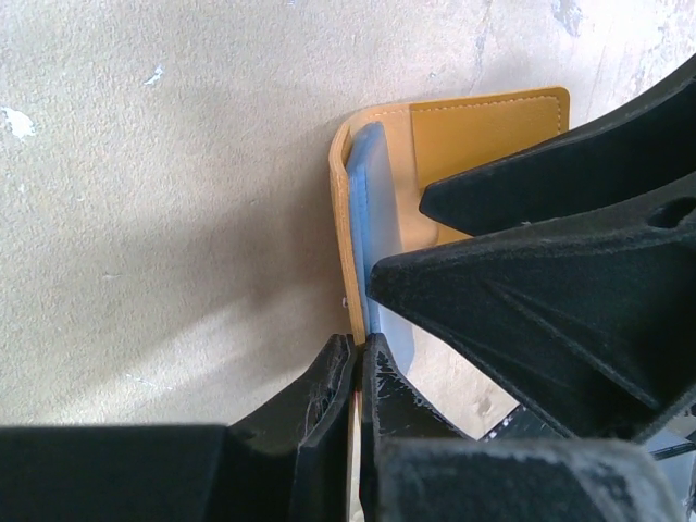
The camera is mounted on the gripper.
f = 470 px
(1) Please report the distance between the lens and point (138,313). [centimetres]
Solution: 15.4 centimetres.
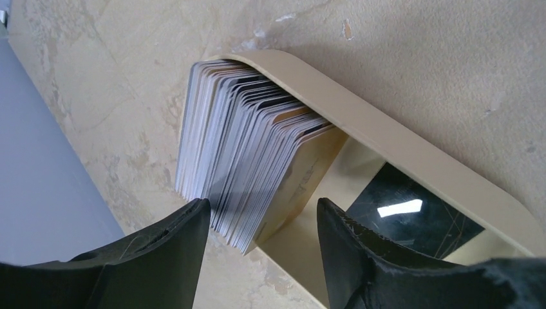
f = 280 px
(2) Please report the distance between the lens and point (261,156). [centimetres]
Solution: 12.0 centimetres.
